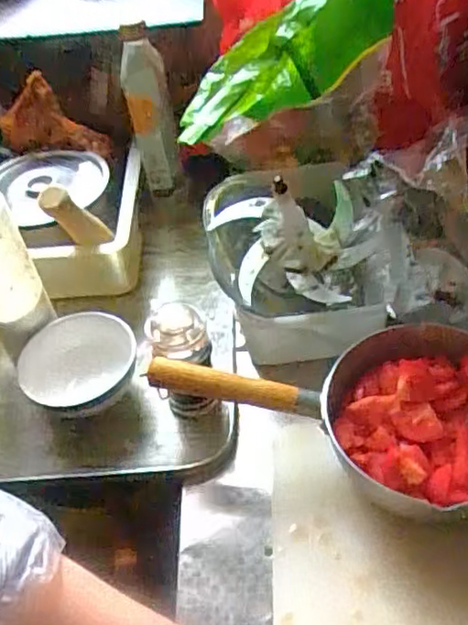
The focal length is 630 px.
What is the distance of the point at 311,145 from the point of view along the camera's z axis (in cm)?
77.1

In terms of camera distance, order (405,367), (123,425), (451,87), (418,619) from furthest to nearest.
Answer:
1. (451,87)
2. (123,425)
3. (405,367)
4. (418,619)

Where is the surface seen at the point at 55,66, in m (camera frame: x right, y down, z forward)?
(-0.243, -0.335, 0.876)

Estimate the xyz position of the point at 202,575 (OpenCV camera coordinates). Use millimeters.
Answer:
(-27, 226, 534)

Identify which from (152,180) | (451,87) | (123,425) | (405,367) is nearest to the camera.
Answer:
(405,367)

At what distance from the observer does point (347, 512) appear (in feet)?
1.754

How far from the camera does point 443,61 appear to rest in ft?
2.444

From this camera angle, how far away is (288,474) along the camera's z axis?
0.579 metres

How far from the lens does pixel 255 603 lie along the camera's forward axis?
1.709ft

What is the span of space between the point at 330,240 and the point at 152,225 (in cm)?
32.1

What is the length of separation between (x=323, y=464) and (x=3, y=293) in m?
0.348

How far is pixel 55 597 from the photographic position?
1.119 feet

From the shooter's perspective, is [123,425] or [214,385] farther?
[123,425]

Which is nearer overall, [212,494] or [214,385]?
[214,385]

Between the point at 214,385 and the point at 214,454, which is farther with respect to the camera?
the point at 214,454

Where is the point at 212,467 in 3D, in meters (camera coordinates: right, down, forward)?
(-0.020, 0.150, 0.603)

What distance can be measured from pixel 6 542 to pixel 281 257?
1.284 ft

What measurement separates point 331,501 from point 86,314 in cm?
31.2

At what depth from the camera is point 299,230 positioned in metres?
0.625

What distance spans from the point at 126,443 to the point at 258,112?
35.6 cm

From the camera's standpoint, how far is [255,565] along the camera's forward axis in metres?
0.539

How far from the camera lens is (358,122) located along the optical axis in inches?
28.86

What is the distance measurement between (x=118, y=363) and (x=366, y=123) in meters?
0.398
